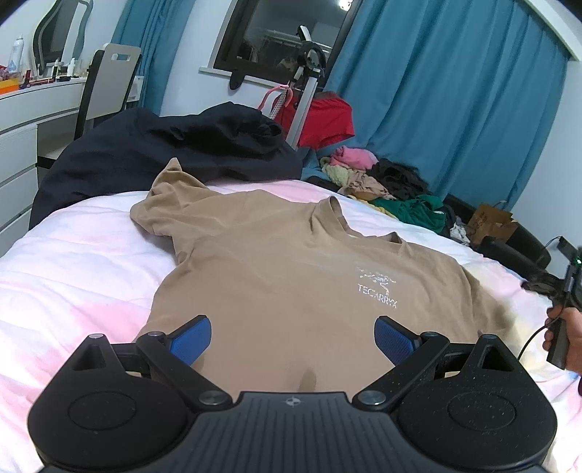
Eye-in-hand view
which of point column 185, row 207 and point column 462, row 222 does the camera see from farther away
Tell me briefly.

Looks like point column 462, row 222.

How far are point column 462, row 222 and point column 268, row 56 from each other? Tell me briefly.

Roughly 1.82 m.

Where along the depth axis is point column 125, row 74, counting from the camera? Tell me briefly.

Its depth is about 1.00 m.

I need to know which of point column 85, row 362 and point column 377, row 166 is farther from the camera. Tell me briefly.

That's point column 377, row 166.

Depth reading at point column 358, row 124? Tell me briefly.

1.47 m from the camera.

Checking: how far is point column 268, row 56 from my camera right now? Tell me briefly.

It's about 1.62 m away.

